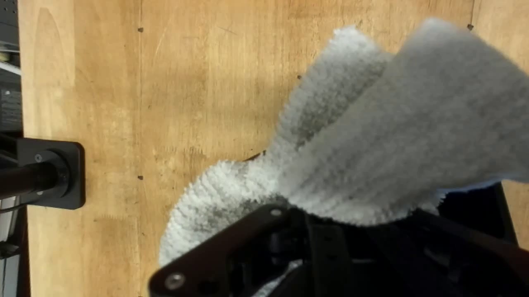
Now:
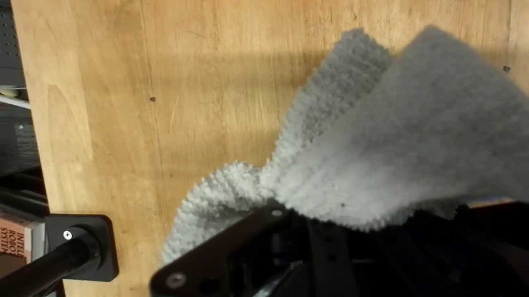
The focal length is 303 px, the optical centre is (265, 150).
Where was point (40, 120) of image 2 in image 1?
[27, 43]
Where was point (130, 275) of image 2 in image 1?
[96, 206]
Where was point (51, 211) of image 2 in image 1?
[25, 135]
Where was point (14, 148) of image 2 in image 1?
out of view
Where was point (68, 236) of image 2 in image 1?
[39, 159]
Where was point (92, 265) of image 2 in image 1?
[59, 191]
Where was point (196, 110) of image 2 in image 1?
[180, 44]
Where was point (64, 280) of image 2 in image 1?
[28, 206]
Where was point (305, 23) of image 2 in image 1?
out of view
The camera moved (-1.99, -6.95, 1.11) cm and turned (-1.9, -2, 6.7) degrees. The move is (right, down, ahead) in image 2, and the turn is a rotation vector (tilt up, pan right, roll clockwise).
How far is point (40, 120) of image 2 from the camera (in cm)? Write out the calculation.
Match in image 1: (27, 43)
Lens distortion: small
Without the rotation = (27, 43) rotated by (1.9, 2, -6.7) degrees = (30, 62)
Disparity in y = 62 - 120 = -58 px
Pixels from centre = 62 - 150 = -88 px
Depth = (focal length * move down - pixels from centre * move ahead) / disparity = (303 * (-6.95) - (-88) * 1.11) / (-58) = (-2105.85 - (-97.68)) / (-58) = -2008.17 / (-58) = 34.6 cm
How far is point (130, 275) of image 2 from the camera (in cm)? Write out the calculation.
Match in image 1: (96, 206)
Lens distortion: small
Without the rotation = (96, 206) rotated by (1.9, 2, -6.7) degrees = (117, 213)
Disparity in y = 213 - 275 = -62 px
Pixels from centre = 213 - 150 = 63 px
Depth = (focal length * move down - pixels from centre * move ahead) / disparity = (303 * (-6.95) - 63 * 1.11) / (-62) = (-2105.85 - 69.93) / (-62) = -2175.78 / (-62) = 35.1 cm
